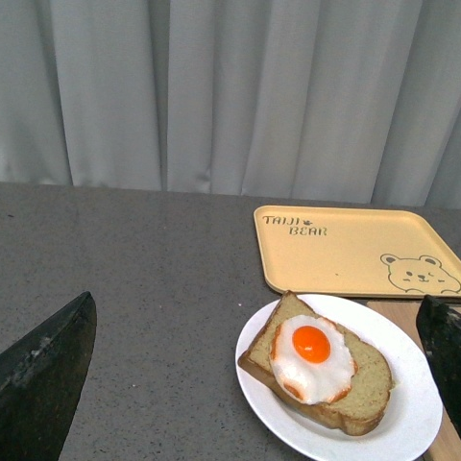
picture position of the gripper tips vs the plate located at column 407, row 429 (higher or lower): higher
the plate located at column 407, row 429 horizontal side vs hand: right
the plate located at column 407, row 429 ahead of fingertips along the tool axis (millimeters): 132
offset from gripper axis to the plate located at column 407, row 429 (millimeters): right: 162, then down: 253
